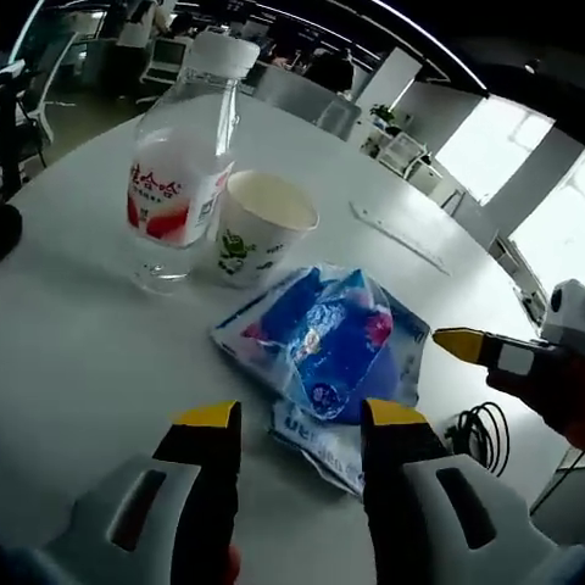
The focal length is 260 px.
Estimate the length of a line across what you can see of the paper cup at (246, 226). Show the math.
Actual size: about 9.2 cm
Edge pixels: (211, 261), (291, 184)
Size in pixels = sqrt((291 - 211)^2 + (261 - 184)^2) = 111 px
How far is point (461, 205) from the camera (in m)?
1.265
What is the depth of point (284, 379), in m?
0.152
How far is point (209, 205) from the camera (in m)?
0.128
